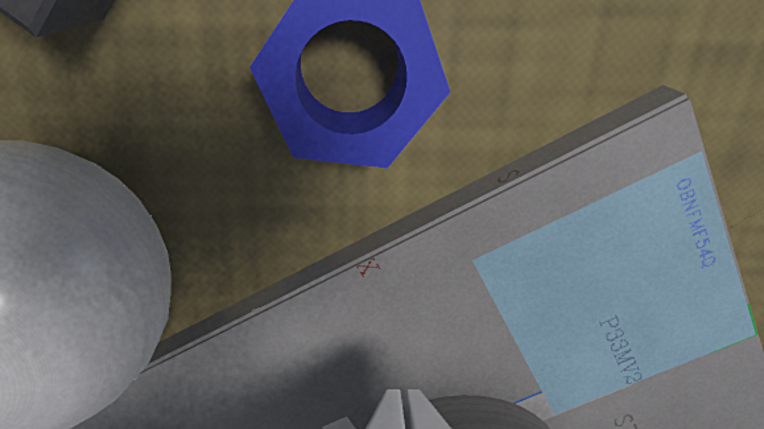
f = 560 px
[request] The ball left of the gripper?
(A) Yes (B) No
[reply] (A) Yes
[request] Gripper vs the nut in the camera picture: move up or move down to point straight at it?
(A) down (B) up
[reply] (B) up
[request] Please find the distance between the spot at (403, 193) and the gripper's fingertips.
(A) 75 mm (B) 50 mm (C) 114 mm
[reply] (B) 50 mm
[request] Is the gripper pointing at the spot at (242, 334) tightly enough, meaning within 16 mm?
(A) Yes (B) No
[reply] (B) No
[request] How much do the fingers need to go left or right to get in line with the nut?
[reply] left: 6 mm
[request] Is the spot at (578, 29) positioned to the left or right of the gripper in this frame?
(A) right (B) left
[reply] (A) right
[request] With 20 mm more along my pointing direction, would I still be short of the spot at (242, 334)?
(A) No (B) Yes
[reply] (B) Yes
